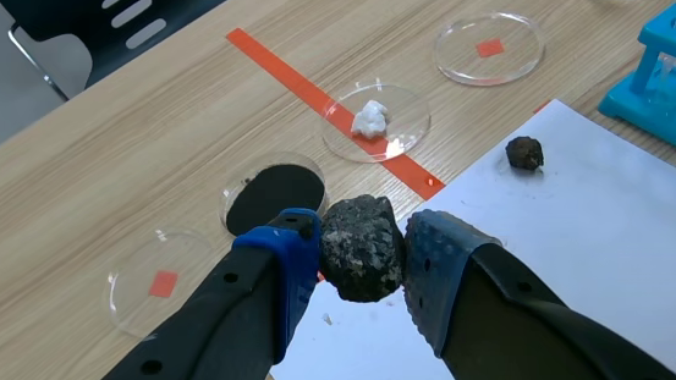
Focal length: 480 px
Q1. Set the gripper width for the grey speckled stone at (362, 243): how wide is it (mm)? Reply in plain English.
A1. The estimated width of the grey speckled stone at (362, 243) is 24 mm.

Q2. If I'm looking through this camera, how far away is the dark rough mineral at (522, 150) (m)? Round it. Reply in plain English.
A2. The camera sees the dark rough mineral at (522, 150) at a depth of 0.33 m.

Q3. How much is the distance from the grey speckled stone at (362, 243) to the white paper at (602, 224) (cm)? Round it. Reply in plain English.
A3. The 3D distance between the grey speckled stone at (362, 243) and the white paper at (602, 224) comes to 25 cm.

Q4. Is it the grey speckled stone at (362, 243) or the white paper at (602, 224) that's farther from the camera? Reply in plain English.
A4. From the camera's viewpoint, the farther of the grey speckled stone at (362, 243) and the white paper at (602, 224) is the white paper.

